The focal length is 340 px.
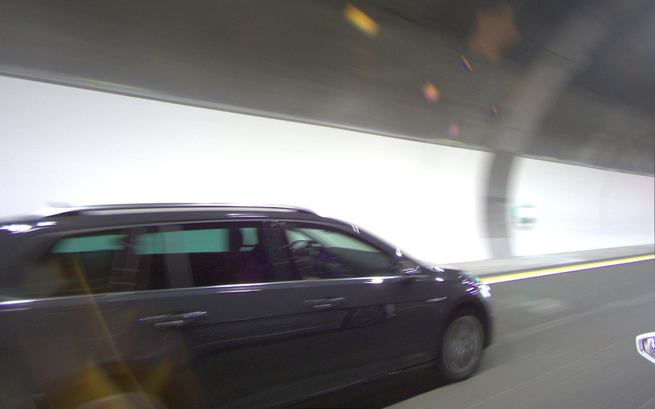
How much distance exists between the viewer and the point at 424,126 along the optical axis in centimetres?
825

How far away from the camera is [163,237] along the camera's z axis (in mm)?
1882

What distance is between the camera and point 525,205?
36.2 ft

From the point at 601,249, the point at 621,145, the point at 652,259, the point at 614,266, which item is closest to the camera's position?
the point at 614,266

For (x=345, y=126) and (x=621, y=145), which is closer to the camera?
(x=345, y=126)

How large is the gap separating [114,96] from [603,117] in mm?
14170

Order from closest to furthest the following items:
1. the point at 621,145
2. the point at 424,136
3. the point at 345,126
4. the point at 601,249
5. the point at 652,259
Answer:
the point at 345,126, the point at 424,136, the point at 652,259, the point at 601,249, the point at 621,145

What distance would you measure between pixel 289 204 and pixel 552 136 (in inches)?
360

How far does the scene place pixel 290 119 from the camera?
21.6ft

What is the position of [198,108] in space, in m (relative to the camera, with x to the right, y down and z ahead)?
(-2.22, -1.61, 5.69)

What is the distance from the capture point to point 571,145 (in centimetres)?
1159

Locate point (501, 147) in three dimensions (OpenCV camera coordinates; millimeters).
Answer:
(5020, -1684, 9849)

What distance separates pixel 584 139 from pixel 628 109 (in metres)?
1.83

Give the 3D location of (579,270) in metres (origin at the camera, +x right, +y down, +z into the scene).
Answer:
(6.12, 1.49, 8.26)

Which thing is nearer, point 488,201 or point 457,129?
point 457,129

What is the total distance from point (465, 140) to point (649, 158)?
38.9 feet

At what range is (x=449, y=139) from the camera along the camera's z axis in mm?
8805

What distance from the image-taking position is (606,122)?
1175 centimetres

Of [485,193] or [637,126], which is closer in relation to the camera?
[485,193]

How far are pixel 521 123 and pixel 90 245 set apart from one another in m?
10.8

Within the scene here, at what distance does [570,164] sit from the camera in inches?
475

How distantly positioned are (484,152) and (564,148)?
161 inches

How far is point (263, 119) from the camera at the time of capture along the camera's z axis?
20.6 feet
